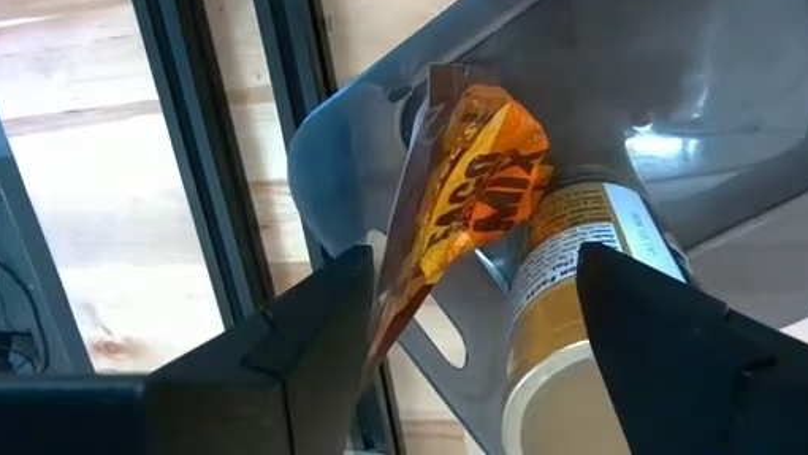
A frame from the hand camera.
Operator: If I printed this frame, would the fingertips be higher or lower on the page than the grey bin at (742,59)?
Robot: lower
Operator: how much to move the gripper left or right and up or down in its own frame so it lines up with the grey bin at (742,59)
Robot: 10.6 cm to the right / 3.1 cm up
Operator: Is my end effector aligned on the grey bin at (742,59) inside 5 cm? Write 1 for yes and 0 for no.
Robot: 0
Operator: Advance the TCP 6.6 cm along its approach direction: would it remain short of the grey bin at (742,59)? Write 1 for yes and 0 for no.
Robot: 1
